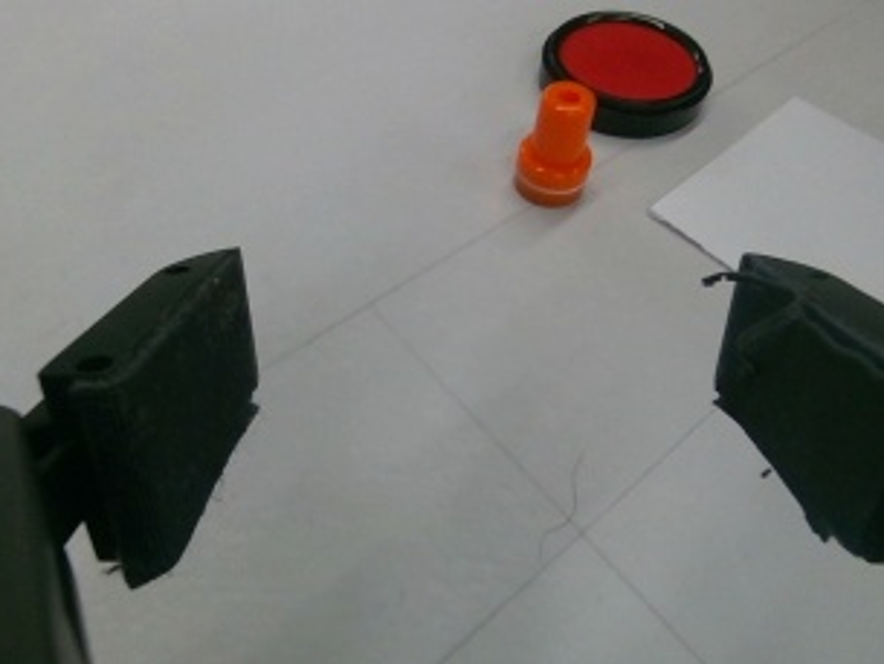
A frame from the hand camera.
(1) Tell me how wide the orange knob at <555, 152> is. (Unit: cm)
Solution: That'd be about 2.2cm.
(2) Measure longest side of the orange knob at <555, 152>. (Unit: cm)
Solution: 4.0cm, roughly.
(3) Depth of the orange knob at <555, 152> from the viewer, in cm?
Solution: The camera is 20.9cm from the orange knob at <555, 152>.
